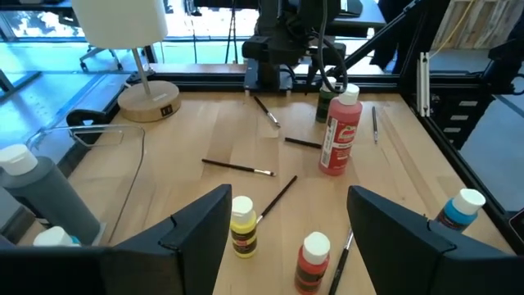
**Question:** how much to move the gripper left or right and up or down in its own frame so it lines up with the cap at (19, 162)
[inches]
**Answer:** left 10.5 in / down 2.0 in

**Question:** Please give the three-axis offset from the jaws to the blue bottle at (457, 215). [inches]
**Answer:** right 9.1 in / down 5.3 in / forward 7.4 in

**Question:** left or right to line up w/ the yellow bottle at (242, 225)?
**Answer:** left

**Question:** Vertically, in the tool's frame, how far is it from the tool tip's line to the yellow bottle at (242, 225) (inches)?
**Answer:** down 5.4 in

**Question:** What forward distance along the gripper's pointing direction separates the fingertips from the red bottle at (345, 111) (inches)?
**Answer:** 11.6 in

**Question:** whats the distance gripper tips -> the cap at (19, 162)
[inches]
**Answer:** 12.4 in

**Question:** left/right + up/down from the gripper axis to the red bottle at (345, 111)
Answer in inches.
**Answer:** right 4.3 in / down 1.0 in

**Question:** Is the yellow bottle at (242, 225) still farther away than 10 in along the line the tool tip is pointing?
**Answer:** nope

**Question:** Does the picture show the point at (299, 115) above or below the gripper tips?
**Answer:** above

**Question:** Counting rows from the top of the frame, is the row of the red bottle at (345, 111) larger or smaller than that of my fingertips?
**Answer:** smaller

